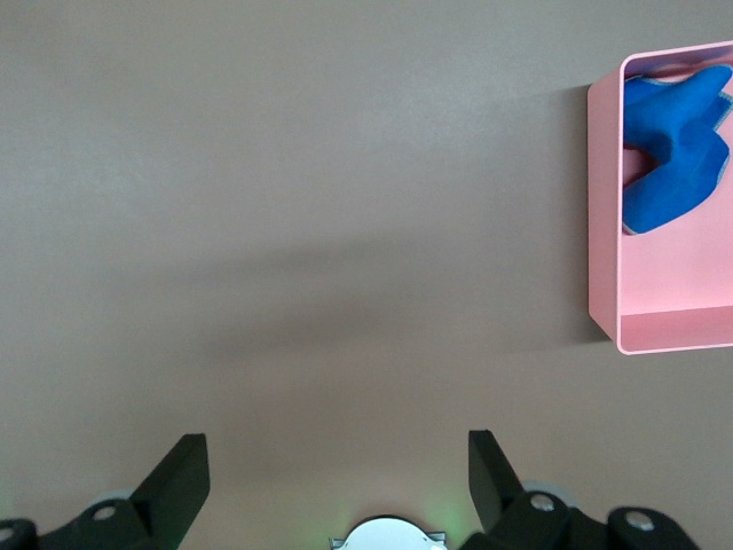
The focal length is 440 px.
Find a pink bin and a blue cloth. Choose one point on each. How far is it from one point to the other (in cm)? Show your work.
Pink bin: pixel (660, 283), depth ≈ 58.6 cm
Blue cloth: pixel (672, 120), depth ≈ 47.3 cm
Offset in the image plane ≈ 18.7 cm
Depth offset = 58.6 − 47.3 = 11.3 cm
Straight-line distance = √(offset in the image plane² + depth offset²) = √(18.7² + 11.3²) = 21.8 cm
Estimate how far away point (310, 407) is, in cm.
66.1
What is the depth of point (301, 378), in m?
0.651
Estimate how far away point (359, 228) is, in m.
0.594
